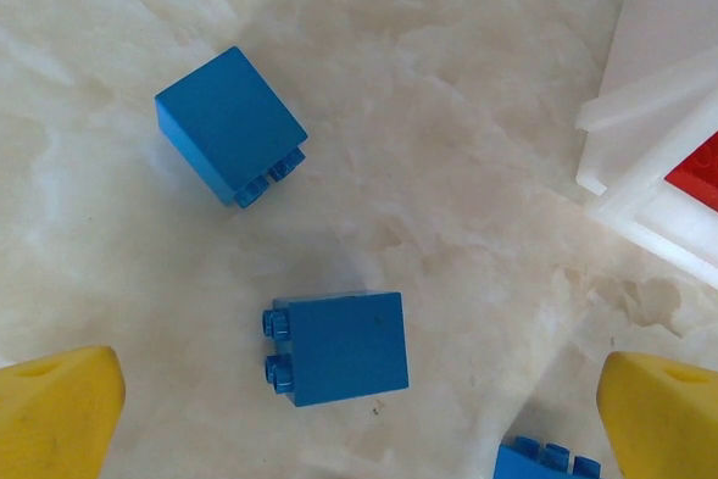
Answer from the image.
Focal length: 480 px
**Question:** Which way in the onboard image, up or down, gets the tool pointing at the blue brick at (526, 463)?
**Answer:** down

**Question:** distance from camera to the blue brick at (526, 463)?
**Answer:** approx. 7.2 in

**Question:** If the jaws kept going straight ahead, would they pass within 0.92 in of the blue lego at (222, 116)? Yes or no?
**Answer:** no

**Question:** How far away along the pointing direction is the blue lego at (222, 116) from the gripper fingertips?
**Answer:** approx. 3.1 in

**Question:** What's the sideways correction so the jaws line up with the blue brick at (526, 463)?
**Answer:** 2.5 in right

